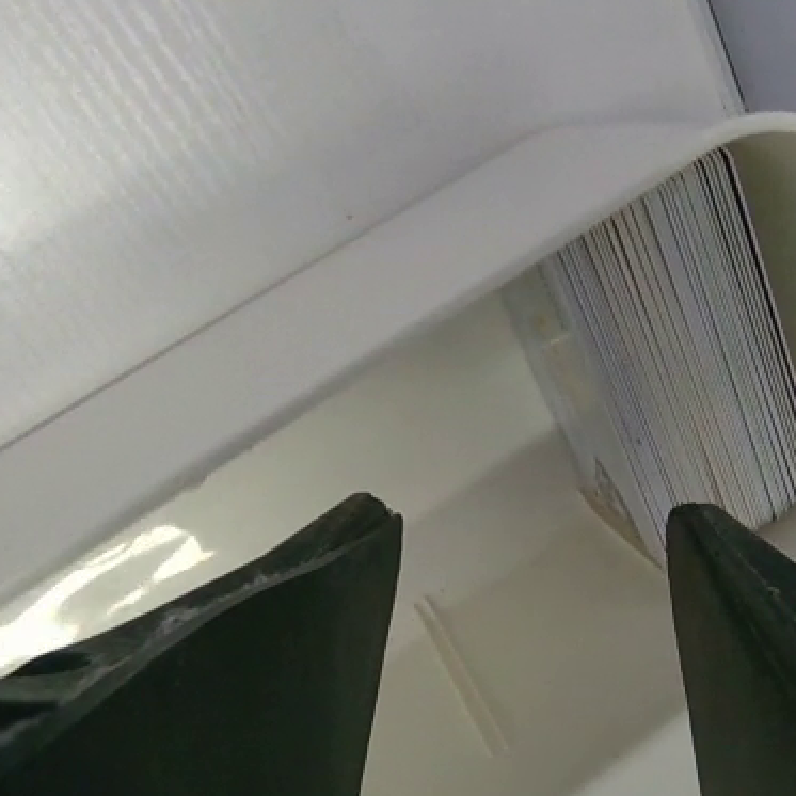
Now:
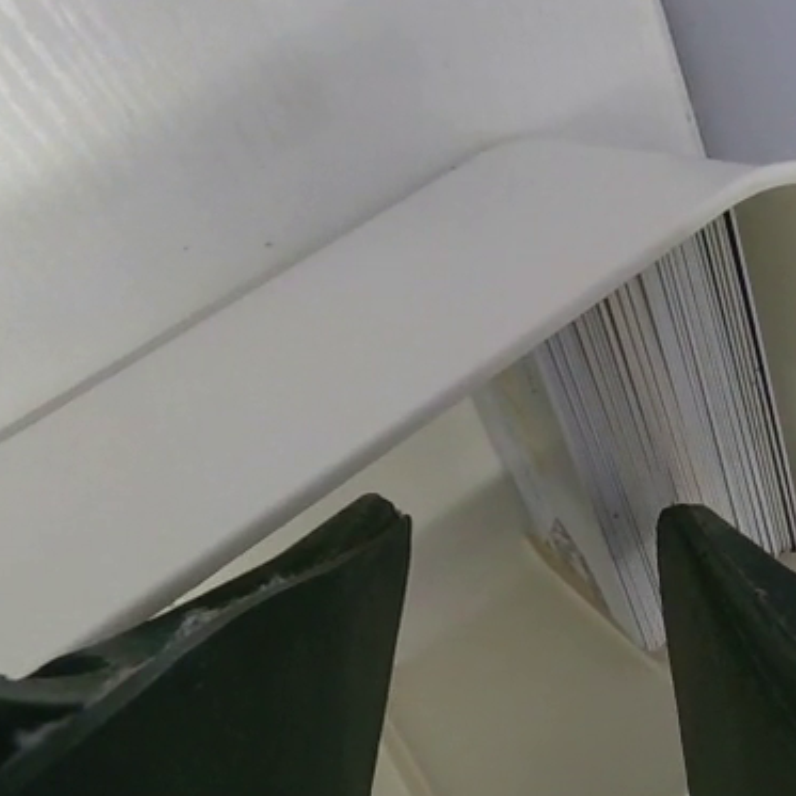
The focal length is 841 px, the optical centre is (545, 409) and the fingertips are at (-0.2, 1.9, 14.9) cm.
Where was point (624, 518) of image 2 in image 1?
[646, 445]
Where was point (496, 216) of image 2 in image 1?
[527, 178]
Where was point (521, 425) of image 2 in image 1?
[565, 375]
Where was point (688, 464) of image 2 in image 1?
[705, 398]
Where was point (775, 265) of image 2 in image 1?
[778, 214]
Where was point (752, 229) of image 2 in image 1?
[753, 178]
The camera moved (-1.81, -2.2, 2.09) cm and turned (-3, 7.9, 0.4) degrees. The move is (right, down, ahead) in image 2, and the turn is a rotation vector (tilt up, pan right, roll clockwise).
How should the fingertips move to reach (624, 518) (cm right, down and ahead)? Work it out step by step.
In image 1: (646, 445)
Lens distortion: small
With the camera's turn undone = (646, 445) rotated by (3, -7.9, -0.4) degrees = (530, 400)
Shift in y = 400 - 518 = -118 px
Pixels from centre = 400 - 409 = -9 px
Depth = (focal length · move down - pixels from centre · move ahead) / shift = (841 · (-2.2) - (-9) · 2.09) / (-118) = (-1850.2 - (-18.81)) / (-118) = -1831.39 / (-118) = 15.5 cm
Right of the camera = (x - centre x) · depth / focal length = (624 - 545) · 15.5 / 841 = 1.5 cm
Down from the camera = (y - centre y) · depth / focal length = (518 - 409) · 15.5 / 841 = 2.0 cm
From the fingertips = (right, down, depth) - fingertips = (1.5, 2.0, 15.5) - (-0.2, 1.9, 14.9) = (1.7, 0.1, 0.6) cm
Would closing now pinch that exact spot? yes
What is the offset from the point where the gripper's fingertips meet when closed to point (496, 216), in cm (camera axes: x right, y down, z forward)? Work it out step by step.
In image 1: (527, 178)
Lens distortion: small
With the camera's turn undone = (527, 178) rotated by (3, -7.9, -0.4) degrees = (407, 127)
Shift in x = 407 - 496 = -89 px
Pixels from centre = 407 - 545 = -138 px
Depth = (focal length · move right - pixels from centre · move ahead) / shift = (841 · (-1.81) - (-138) · 2.09) / (-89) = (-1522.21 - (-288.42)) / (-89) = -1233.79 / (-89) = 13.9 cm
Right of the camera = (x - centre x) · depth / focal length = (496 - 545) · 13.9 / 841 = -0.8 cm
Down from the camera = (y - centre y) · depth / focal length = (216 - 409) · 13.9 / 841 = -3.2 cm
From the fingertips = (right, down, depth) - fingertips = (-0.8, -3.2, 13.9) - (-0.2, 1.9, 14.9) = (-0.6, -5.1, -1.0) cm
Would closing now pinch that exact spot? no
